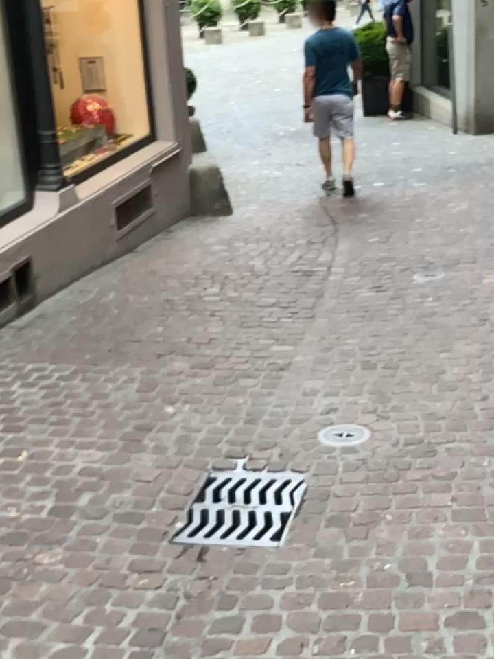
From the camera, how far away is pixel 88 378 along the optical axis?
503 centimetres

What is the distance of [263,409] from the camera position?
4615 millimetres

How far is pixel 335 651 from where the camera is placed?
2832 mm

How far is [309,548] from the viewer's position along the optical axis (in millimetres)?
3424

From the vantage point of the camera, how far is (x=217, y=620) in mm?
3044

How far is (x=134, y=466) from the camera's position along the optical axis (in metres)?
4.13

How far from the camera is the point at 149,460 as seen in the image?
13.7 ft
